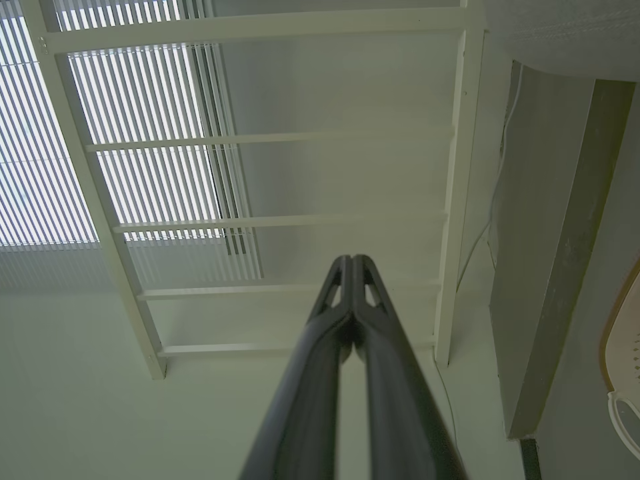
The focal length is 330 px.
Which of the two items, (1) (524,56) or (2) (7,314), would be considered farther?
(2) (7,314)

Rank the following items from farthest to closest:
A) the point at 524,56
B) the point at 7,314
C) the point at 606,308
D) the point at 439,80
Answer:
the point at 7,314 → the point at 439,80 → the point at 606,308 → the point at 524,56

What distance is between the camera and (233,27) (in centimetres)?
63.4

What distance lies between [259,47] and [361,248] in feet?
2.133

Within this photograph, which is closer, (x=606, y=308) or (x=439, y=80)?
(x=606, y=308)

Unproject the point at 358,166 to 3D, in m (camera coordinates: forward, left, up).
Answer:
(0.988, -0.120, 0.223)

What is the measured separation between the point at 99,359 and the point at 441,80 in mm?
1378

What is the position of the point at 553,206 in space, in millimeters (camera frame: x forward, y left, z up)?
(629, -475, 69)

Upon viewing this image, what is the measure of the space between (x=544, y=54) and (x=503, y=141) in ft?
2.034

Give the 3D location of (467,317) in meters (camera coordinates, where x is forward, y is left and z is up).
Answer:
(0.984, -0.460, -0.241)

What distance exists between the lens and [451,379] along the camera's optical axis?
92.8 centimetres

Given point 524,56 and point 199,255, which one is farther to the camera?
point 199,255

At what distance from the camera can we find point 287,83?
91.3 centimetres

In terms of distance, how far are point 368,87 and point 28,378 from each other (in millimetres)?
1442

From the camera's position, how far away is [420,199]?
1012 millimetres

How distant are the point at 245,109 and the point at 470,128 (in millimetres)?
617

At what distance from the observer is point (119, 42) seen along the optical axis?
661 millimetres

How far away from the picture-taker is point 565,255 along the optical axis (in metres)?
0.625

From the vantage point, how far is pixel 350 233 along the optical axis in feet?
3.470

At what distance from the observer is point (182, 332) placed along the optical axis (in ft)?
3.613

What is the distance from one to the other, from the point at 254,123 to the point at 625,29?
0.897 metres

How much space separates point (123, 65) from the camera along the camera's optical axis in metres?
0.871

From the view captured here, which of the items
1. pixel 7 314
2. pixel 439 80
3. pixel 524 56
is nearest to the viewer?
pixel 524 56
